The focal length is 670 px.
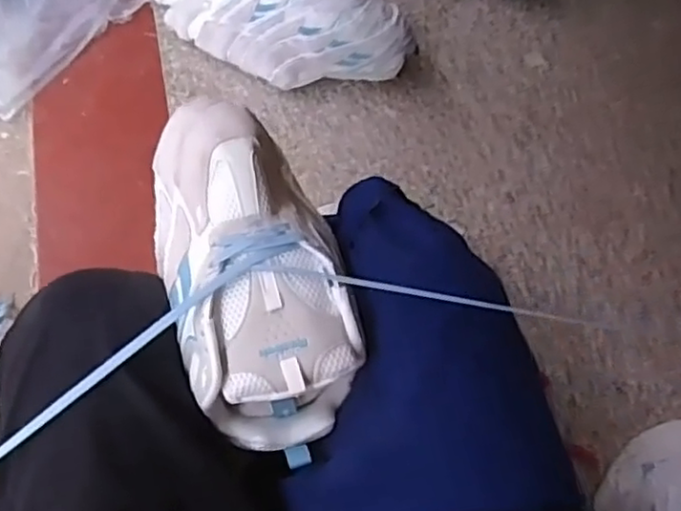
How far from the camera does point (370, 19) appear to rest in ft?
3.279

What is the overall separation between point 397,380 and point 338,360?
0.141 feet

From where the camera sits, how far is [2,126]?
1.012m

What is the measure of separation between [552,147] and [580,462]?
498 mm

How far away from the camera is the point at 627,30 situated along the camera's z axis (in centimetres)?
129.4

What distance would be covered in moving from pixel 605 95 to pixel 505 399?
0.907m

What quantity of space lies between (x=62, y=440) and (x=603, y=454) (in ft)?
2.389

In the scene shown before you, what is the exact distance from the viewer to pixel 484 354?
42.7 centimetres

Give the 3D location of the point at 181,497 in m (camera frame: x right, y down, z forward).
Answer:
(-0.099, 0.150, 0.396)

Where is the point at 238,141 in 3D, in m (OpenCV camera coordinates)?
(-0.071, -0.075, 0.445)

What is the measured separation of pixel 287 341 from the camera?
0.418 m

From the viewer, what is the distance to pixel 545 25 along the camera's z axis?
4.069 feet

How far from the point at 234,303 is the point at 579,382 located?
653 millimetres

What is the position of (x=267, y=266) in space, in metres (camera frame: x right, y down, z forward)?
(-0.050, 0.008, 0.439)

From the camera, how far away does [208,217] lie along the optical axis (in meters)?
0.459

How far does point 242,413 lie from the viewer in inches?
18.27

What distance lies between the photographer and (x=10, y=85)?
3.294ft
